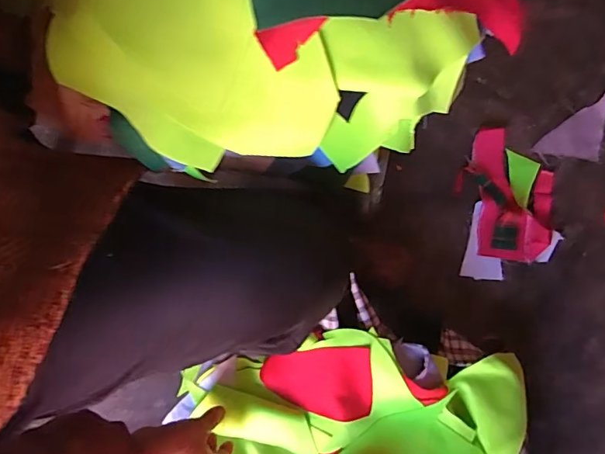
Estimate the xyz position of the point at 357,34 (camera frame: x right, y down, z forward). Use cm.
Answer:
(2.9, -10.1, 24.3)

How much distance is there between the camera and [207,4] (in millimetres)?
235

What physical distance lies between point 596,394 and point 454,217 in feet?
1.064

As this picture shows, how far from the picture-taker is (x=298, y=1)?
0.227 meters

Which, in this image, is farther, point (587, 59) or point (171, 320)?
point (587, 59)

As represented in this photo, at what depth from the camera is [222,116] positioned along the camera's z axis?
0.260 metres

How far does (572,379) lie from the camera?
67.1 centimetres

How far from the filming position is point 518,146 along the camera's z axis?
73.2 cm

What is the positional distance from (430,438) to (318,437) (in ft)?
0.490

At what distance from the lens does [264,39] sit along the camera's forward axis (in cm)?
23.6

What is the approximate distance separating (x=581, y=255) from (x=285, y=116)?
0.638 metres

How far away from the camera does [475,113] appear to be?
73.1cm

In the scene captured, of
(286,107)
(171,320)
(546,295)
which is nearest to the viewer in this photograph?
(286,107)

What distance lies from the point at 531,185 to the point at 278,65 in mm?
602

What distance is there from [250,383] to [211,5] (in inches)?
19.58

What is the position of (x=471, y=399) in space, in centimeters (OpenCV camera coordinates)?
(22.8, 23.2, 62.6)

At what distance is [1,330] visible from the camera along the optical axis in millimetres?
268

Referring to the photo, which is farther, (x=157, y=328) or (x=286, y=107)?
(x=157, y=328)

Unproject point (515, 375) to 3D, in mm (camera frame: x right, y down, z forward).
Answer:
(292, 203, 633)

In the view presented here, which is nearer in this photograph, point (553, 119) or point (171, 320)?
point (171, 320)

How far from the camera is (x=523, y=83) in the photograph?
0.753 m

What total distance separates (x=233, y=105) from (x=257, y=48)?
3.4 cm

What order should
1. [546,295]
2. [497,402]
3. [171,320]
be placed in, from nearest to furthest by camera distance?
1. [171,320]
2. [497,402]
3. [546,295]
